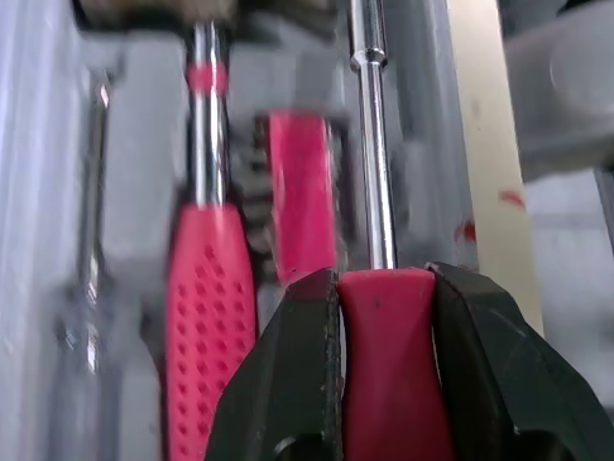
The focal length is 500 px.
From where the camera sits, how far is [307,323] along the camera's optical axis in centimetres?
7.4

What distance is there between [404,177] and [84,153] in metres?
0.087

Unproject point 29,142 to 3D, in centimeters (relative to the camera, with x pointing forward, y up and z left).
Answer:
(12.6, 2.2, 6.8)

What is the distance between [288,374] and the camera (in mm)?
65

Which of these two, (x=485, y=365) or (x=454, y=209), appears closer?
(x=485, y=365)

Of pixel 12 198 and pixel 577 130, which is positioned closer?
pixel 12 198

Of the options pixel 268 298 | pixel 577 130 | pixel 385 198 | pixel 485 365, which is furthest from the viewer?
pixel 577 130

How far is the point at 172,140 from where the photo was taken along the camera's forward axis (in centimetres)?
13.4

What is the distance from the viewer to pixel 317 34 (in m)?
0.149

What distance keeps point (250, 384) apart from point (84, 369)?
0.071 metres

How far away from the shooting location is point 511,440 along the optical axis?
0.056 m

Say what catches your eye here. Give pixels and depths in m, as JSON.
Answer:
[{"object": "tool case", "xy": [6, 244], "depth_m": 0.119}, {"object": "hammer", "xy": [201, 307], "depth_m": 0.121}, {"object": "screwdriver", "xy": [370, 144], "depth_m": 0.112}]

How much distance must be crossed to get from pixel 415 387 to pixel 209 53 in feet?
0.345

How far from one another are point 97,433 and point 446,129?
0.122 m

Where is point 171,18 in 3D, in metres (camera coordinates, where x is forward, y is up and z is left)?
(0.142, 0.060, 0.038)

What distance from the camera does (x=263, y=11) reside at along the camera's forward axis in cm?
14.7

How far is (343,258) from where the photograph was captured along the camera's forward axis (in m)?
0.131

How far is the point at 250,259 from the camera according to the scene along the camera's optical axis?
131 mm
